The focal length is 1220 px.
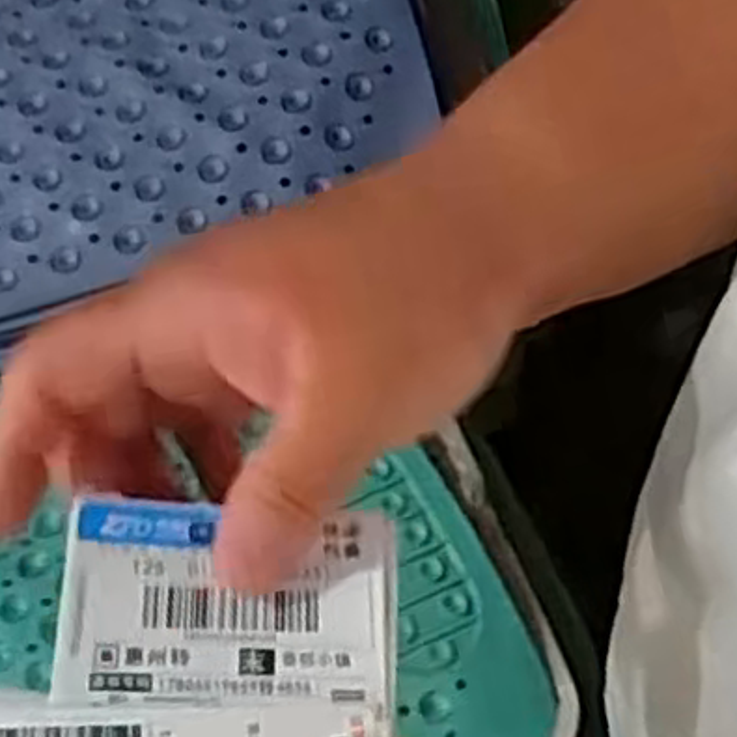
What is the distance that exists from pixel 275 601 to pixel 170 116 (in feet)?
2.22

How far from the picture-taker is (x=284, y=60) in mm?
916

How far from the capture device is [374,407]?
28.4cm

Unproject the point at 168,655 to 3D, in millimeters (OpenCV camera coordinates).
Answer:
(-47, 68, 283)

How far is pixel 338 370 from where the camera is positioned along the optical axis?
278 mm

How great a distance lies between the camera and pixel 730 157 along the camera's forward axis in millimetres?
343

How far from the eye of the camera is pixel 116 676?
27.8cm

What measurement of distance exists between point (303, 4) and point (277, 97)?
8.4 centimetres

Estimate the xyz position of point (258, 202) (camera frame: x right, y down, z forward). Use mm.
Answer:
(-81, -120, 884)

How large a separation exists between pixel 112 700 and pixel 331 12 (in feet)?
2.45

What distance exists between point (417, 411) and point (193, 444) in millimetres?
88

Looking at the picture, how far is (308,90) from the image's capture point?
908 millimetres

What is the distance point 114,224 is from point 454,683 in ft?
1.34

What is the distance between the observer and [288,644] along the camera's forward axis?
288 mm

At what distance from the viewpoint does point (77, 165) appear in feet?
2.96

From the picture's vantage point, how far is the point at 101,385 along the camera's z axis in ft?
0.97

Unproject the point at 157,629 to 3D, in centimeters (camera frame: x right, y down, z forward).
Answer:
(-5.0, 6.2, 28.6)
